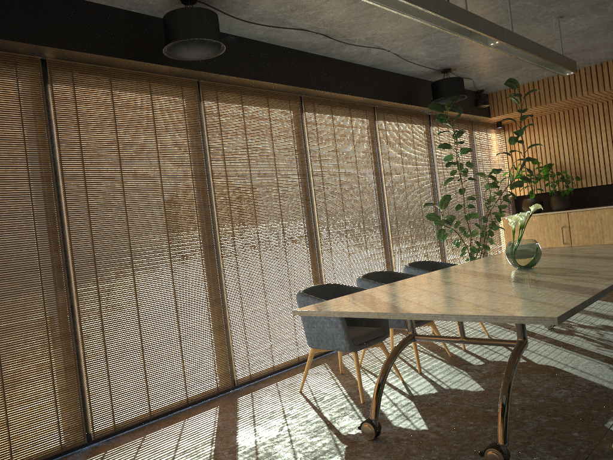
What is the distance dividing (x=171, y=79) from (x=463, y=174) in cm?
487

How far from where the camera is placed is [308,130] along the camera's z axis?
632 centimetres

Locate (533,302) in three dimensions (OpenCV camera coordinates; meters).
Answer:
(1.29, 0.41, 3.01)

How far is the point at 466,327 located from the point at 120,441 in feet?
14.4

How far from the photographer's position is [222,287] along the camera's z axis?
17.2 feet

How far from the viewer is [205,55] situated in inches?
175

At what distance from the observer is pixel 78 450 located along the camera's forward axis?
13.5 ft

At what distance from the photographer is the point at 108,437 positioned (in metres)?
4.30

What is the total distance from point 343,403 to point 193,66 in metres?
3.29

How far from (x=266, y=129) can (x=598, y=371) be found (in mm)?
3941

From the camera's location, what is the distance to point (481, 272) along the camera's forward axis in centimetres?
470

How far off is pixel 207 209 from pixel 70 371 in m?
1.93

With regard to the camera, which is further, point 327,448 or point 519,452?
point 327,448

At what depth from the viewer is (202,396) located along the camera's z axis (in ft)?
16.2

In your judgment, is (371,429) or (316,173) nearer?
(371,429)

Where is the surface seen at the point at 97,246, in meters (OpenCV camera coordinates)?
(-1.71, 0.13, 4.34)

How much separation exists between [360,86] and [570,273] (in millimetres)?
3734

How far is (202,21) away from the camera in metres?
4.20

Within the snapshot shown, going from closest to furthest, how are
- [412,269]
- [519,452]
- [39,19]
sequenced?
[519,452] → [39,19] → [412,269]

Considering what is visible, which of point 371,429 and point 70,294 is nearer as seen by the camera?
point 371,429

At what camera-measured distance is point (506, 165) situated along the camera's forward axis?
10.4 metres

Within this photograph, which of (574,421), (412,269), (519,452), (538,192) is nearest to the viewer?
(519,452)

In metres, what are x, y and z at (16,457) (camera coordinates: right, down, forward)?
(-2.11, 1.66, 3.86)
